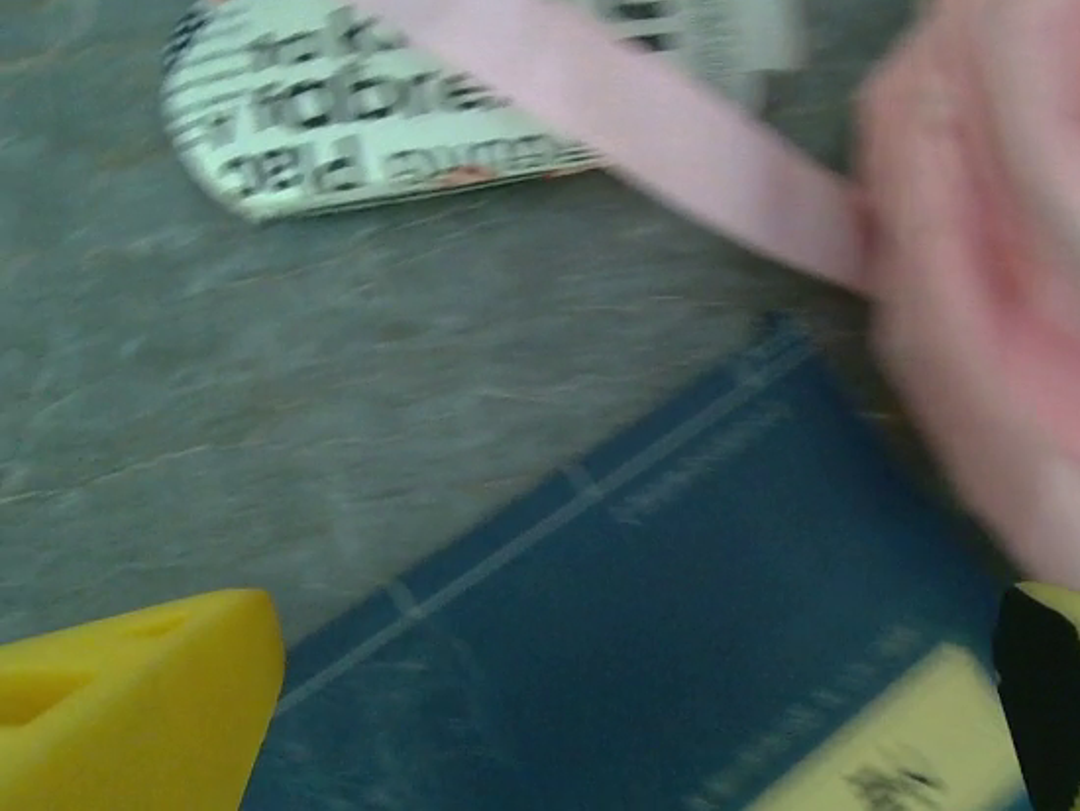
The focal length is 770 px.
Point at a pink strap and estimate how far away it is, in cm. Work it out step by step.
Location: (688, 148)
Edge pixels: (528, 111), (583, 15)
Apparent size = √((583 − 528)² + (111 − 15)²) = 111 px
True size ≈ 2.7 cm
Depth = focal length × true size / apparent size = 770 × 2.7 / 111 = 18.7 cm
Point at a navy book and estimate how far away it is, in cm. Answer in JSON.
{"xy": [727, 615], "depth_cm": 18.0}
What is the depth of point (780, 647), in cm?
17.8
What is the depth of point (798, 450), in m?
0.193
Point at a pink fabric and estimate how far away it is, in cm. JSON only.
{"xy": [1057, 197], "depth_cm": 14.9}
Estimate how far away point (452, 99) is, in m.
0.185
